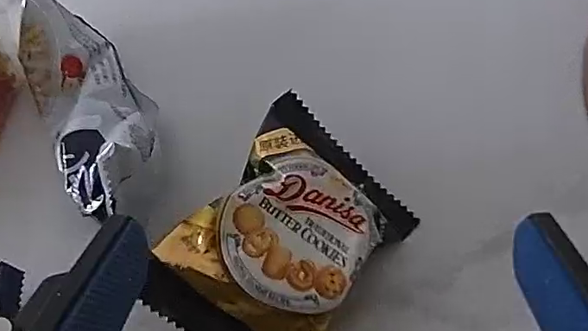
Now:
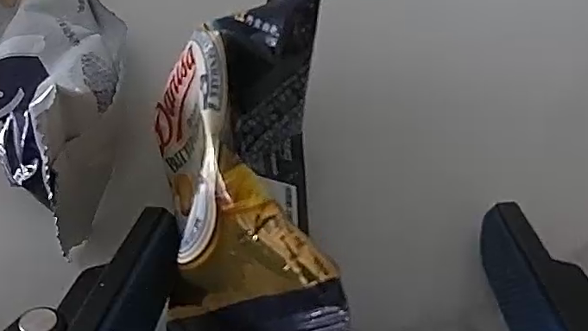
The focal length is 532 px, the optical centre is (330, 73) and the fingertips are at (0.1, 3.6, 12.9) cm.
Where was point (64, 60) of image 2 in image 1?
[116, 130]
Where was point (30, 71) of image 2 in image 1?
[92, 139]
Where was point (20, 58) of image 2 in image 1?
[84, 131]
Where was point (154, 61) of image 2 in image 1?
[180, 130]
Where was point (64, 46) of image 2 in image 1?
[115, 121]
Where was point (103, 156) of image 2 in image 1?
[149, 188]
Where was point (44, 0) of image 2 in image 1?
[97, 90]
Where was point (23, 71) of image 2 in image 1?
[87, 139]
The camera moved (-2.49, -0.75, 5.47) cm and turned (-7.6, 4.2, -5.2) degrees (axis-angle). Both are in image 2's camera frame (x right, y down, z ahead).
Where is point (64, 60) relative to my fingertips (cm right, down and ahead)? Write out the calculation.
In image 1: (116, 130)
Lens distortion: too large to triangulate
Estimated depth ≈ 11.3 cm
Right of the camera ≈ -6.2 cm
Down from the camera ≈ -0.3 cm
Offset = (right, down, depth) - fingertips = (-6.2, -0.3, 11.3) - (0.1, 3.6, 12.9) = (-6.3, -3.9, -1.6) cm
Between the fingers? no
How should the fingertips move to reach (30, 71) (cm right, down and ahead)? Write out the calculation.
In image 1: (92, 139)
Lens distortion: too large to triangulate
Estimated depth ≈ 11.7 cm
Right of the camera ≈ -7.4 cm
Down from the camera ≈ -0.1 cm
Offset = (right, down, depth) - fingertips = (-7.4, -0.1, 11.7) - (0.1, 3.6, 12.9) = (-7.5, -3.7, -1.2) cm
Between the fingers? no
